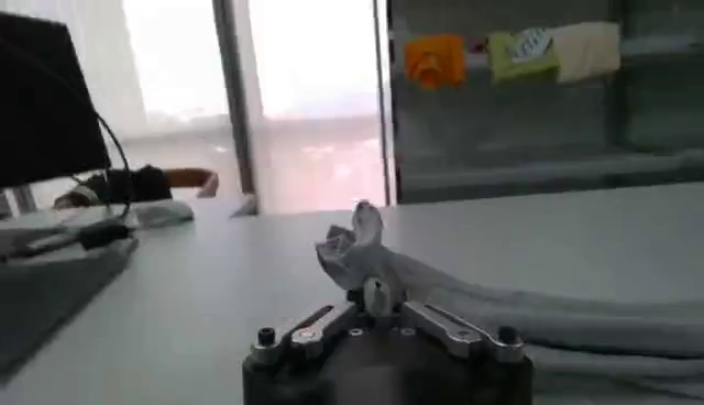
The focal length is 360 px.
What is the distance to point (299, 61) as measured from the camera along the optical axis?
1653mm

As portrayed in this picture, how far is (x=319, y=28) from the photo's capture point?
5.266 ft

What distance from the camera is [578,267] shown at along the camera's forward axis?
374 mm

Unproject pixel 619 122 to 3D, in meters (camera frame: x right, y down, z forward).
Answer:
(1.055, -0.333, 1.424)

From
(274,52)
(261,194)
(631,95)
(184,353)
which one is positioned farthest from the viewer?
(261,194)

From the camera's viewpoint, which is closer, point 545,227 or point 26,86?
point 545,227

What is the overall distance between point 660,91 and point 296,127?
1.42 m

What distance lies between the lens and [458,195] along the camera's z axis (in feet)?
4.92

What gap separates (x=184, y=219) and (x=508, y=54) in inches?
39.21

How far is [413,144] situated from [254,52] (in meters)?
0.85

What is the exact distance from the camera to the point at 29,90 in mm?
699

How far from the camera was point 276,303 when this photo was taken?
0.36m

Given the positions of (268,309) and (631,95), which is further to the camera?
(631,95)

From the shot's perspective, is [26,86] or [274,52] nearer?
[26,86]

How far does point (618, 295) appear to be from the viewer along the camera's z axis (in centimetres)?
31.7

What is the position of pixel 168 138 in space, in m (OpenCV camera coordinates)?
(-0.915, -0.342, 1.793)

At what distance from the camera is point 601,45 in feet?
3.49

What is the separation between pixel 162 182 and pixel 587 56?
167.5cm

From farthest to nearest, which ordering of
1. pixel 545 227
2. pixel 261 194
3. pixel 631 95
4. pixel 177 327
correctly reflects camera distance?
pixel 261 194 > pixel 631 95 > pixel 545 227 > pixel 177 327

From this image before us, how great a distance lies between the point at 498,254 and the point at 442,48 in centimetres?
83.6

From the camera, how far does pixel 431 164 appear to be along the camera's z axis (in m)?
1.35

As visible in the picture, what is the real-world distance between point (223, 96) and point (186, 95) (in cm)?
18.3

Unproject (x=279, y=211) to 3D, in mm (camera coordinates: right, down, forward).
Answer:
(-372, 25, 1844)
